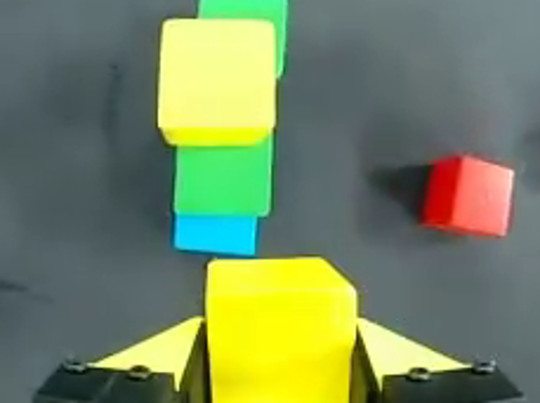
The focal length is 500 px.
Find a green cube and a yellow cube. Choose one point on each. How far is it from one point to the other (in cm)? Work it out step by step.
Green cube: pixel (220, 180), depth: about 15.4 cm
Yellow cube: pixel (215, 102), depth: about 12.9 cm
Gap across the image: about 2.3 cm
Depth gap = 15.4 - 12.9 = 2.5 cm
Total distance = sqrt(gap across the image^2 + depth gap^2) = sqrt(2.3^2 + 2.5^2) = 3.4 cm
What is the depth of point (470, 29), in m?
0.245
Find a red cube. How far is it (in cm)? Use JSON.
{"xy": [468, 187], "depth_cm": 19.9}
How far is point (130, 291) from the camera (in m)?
0.199
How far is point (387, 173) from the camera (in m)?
0.225
